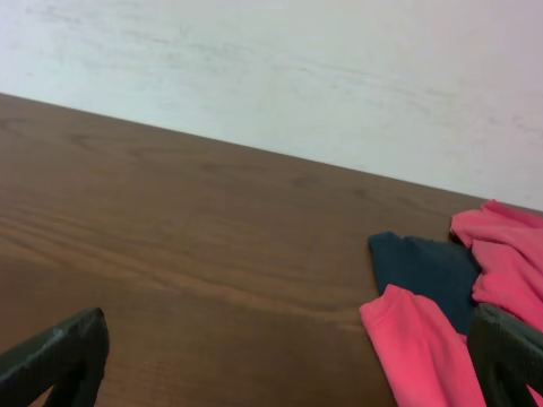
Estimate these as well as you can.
The point at <222, 126> from the point at <17, 189>, distance (centimetres)? Roughly 30.5 cm
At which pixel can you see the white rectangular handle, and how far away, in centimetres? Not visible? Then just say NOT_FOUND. NOT_FOUND
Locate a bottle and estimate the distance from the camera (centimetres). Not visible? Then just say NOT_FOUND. NOT_FOUND
Is the camera closer to the navy cloth than to the point at <360, 172>? Not visible? Then just say NOT_FOUND. Yes
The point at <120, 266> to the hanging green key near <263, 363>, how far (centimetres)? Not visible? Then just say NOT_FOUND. NOT_FOUND
In terms of depth, which comes first from the camera: the point at <252, 288> or the point at <391, 245>? The point at <252, 288>
